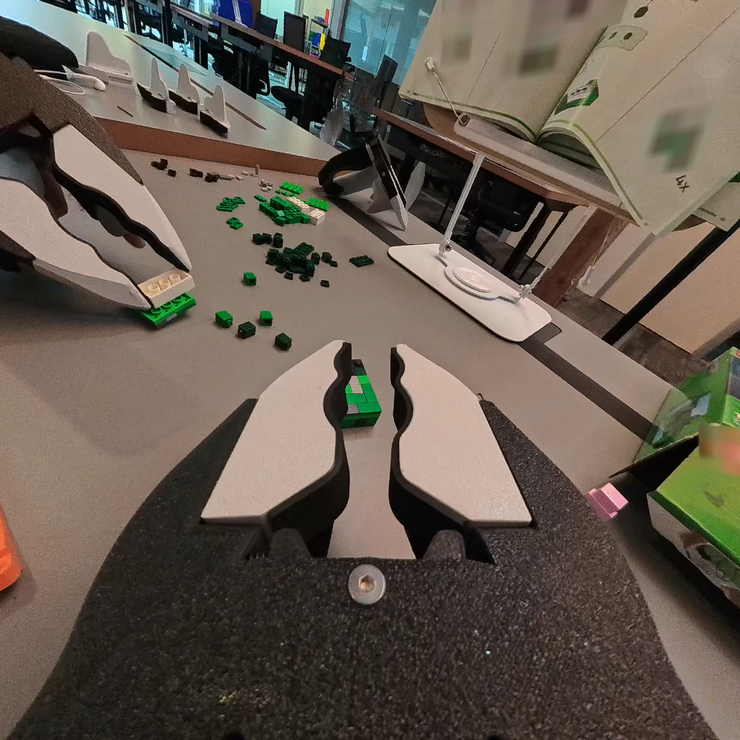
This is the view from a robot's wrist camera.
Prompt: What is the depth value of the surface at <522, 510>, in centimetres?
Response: 6.4 centimetres.

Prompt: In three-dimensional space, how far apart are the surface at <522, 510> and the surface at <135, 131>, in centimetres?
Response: Looks like 59.4 centimetres.

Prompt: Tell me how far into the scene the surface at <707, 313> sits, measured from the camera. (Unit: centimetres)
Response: Looks like 263.8 centimetres.

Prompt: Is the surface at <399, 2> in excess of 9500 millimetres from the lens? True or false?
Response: false

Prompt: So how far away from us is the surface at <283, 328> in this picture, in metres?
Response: Somewhere near 0.255 metres.

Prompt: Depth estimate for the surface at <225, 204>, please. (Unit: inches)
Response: It's roughly 15.0 inches from the lens.

